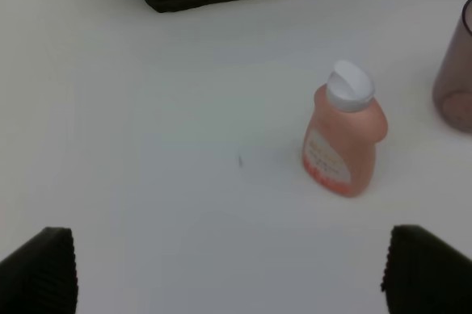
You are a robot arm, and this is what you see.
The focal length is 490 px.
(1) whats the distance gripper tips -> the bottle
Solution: About 8 inches
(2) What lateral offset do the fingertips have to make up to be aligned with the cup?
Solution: Right by 7 inches
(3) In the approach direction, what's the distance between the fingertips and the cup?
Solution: About 10 inches
